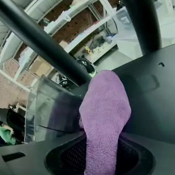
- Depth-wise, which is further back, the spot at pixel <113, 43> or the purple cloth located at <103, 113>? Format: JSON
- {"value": "spot at pixel <113, 43>"}
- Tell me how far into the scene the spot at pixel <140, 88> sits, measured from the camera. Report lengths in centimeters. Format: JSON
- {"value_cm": 10.5}
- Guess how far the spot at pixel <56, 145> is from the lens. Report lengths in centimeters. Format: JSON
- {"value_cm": 5.8}
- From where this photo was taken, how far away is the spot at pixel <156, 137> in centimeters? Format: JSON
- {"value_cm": 5.9}
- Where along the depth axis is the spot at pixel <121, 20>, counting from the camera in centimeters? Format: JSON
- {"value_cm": 77.7}
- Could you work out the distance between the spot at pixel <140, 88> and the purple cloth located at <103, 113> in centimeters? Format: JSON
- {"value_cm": 7.4}
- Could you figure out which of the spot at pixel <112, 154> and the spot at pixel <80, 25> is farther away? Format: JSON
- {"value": "spot at pixel <80, 25>"}
